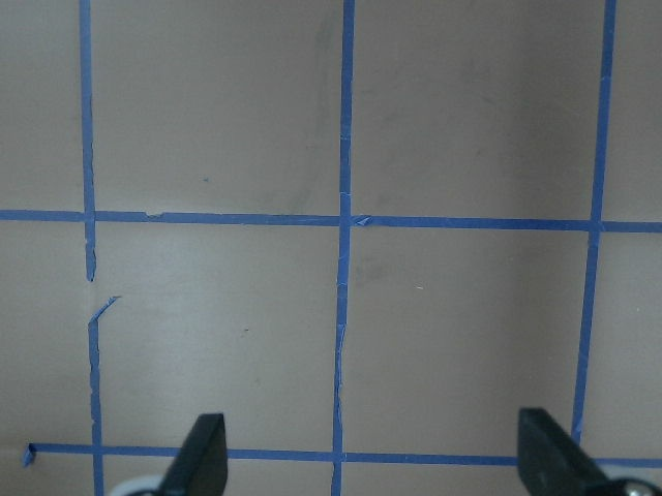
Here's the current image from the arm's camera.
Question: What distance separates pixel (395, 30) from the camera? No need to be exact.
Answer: About 43 cm.

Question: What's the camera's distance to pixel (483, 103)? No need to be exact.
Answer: About 44 cm.

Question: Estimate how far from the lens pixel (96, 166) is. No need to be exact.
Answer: About 45 cm.

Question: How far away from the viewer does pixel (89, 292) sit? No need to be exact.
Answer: About 47 cm.

